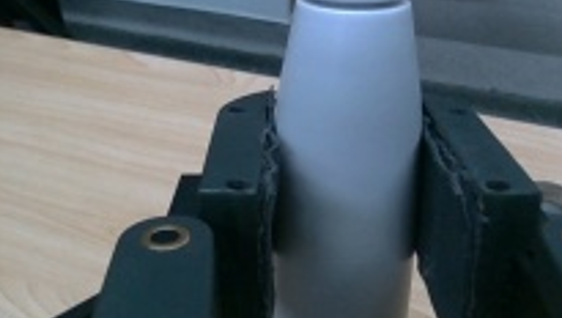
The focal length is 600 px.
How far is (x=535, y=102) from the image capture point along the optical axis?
1.311 meters

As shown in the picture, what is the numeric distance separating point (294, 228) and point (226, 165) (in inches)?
0.75

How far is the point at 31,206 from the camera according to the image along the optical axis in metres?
0.401

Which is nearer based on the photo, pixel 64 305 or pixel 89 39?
pixel 64 305

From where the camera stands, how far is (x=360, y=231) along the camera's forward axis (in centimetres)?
9.0

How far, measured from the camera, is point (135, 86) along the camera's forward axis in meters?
0.492

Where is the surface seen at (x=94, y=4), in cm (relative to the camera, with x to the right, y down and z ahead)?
(-50.2, -41.9, 158.2)

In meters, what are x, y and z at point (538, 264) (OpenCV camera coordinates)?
(0.030, 0.012, 0.070)

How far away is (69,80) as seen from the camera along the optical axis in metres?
0.499

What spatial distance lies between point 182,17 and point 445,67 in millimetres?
679

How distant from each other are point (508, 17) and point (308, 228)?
1.645 meters

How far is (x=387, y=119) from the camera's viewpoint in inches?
3.34

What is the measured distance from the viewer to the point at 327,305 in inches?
3.79

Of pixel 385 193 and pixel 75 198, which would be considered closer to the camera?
pixel 385 193

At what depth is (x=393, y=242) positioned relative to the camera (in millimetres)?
94

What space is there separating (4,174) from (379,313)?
38.8 centimetres

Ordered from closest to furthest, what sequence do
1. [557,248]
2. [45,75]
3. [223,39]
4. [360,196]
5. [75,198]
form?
[557,248] < [360,196] < [75,198] < [45,75] < [223,39]

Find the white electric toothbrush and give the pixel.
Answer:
(346, 174)
